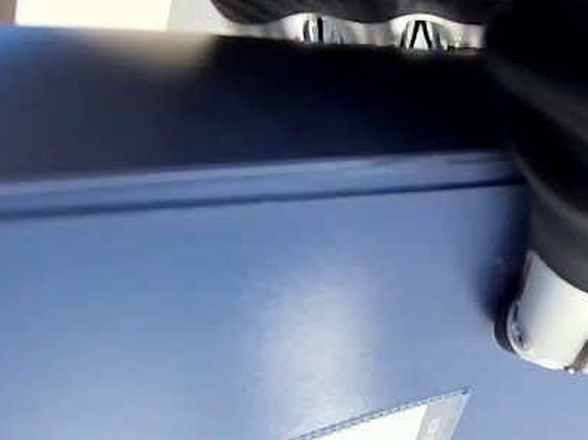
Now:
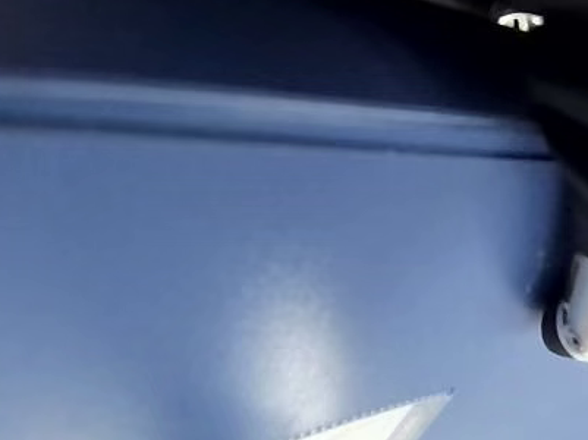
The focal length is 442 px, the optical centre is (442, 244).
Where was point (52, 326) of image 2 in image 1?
out of view
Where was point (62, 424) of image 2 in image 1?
out of view
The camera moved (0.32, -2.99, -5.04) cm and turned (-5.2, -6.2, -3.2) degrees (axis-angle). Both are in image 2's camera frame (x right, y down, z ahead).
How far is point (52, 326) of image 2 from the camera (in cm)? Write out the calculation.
Same point in image 1: out of view, so can't triangulate
Depth by eye ≈ 6.1 cm
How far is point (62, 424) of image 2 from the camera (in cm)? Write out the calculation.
Same point in image 1: out of view, so can't triangulate
Depth by eye ≈ 7.0 cm
